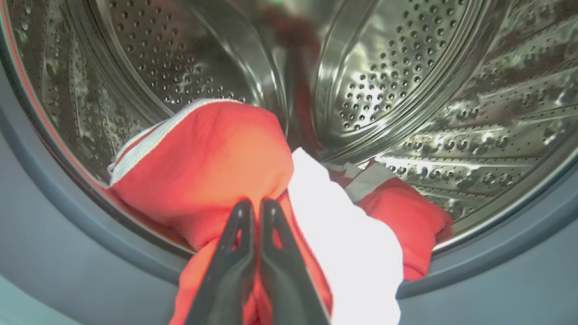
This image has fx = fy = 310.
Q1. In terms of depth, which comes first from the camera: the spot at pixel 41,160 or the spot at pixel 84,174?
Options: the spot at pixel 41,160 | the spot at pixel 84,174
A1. the spot at pixel 41,160

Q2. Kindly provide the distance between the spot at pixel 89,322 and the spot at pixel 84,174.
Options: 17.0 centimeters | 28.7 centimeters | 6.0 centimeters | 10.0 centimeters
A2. 10.0 centimeters

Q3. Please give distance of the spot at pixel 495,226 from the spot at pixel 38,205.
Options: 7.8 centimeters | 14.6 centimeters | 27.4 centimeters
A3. 27.4 centimeters

